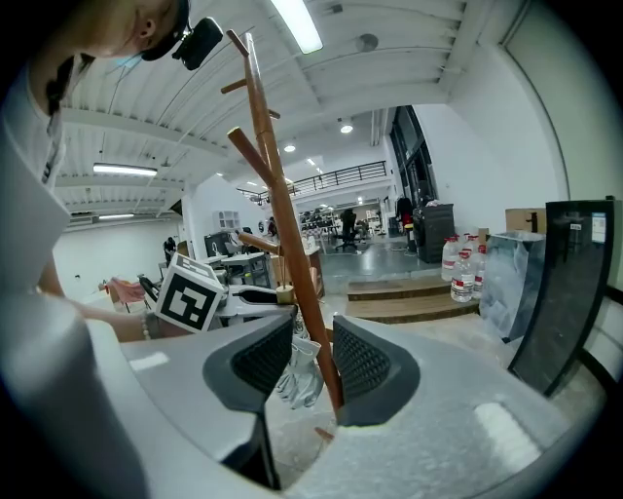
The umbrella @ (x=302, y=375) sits 0.22 metres from the camera.
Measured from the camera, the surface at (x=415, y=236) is 2.24 metres away.
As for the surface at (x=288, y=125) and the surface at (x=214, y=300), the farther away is the surface at (x=288, y=125).
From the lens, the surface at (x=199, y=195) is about 3.23 metres away.
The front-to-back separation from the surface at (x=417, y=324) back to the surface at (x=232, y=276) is 1.46 metres.
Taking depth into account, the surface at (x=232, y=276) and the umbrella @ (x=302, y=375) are 2.85 metres apart.
